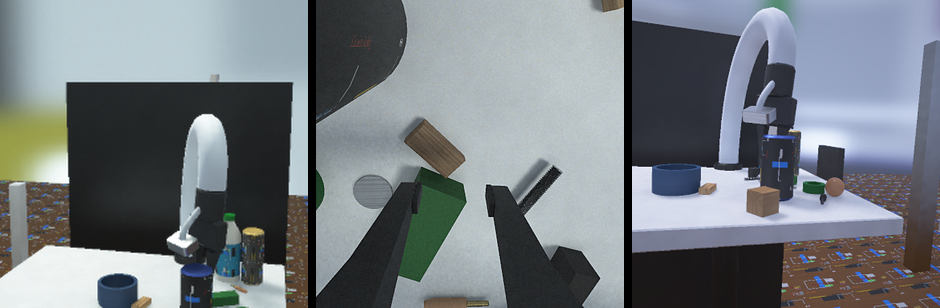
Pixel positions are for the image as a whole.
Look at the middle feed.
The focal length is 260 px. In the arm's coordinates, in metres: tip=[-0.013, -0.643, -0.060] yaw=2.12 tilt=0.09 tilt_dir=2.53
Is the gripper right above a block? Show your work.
Block: pixel (434, 148)
Spot straight below the gripper: (449, 155)
Offset right in the image ≈ -0.009 m
Offset up in the image ≈ 0.004 m
Image right, in the arm's axes = (cos(yaw), sin(yaw)) = (cos(2.12), sin(2.12)) = (-0.522, 0.853)
Image up, in the arm's axes = (-sin(yaw), cos(yaw)) = (-0.853, -0.522)
Move = offset right × image right + offset up × image up = -0.009 × (-0.522, 0.853) + 0.004 × (-0.853, -0.522) = (0.001, -0.010) m
Target = tip + move = (-0.013, -0.643) + (0.001, -0.010) = (-0.012, -0.653) m
Length of the move = √(0.001² + (-0.010)²) = 0.010 m
Lined up (within 0.02 m)? 0.010 < 0.02, so yes
